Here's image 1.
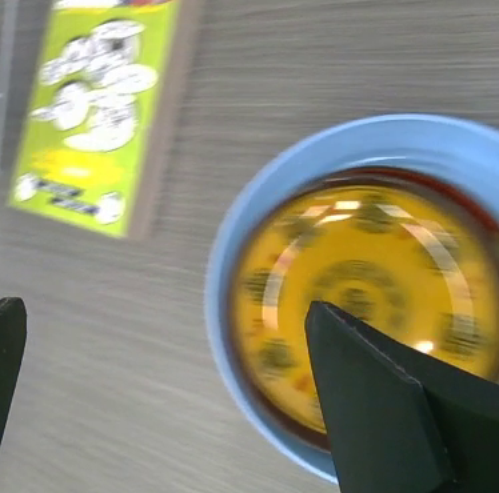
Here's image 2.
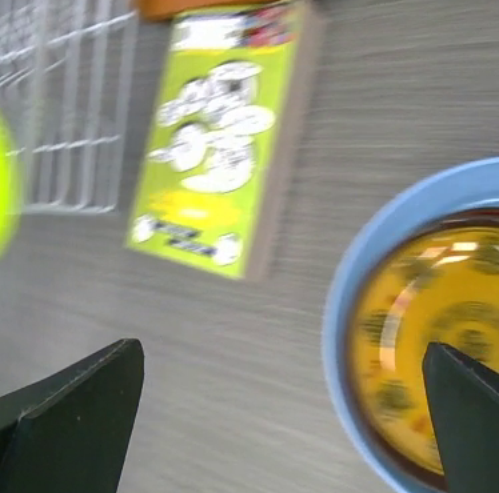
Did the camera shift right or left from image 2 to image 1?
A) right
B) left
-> A
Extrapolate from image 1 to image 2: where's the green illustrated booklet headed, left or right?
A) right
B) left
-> A
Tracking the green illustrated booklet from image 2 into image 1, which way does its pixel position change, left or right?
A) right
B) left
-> B
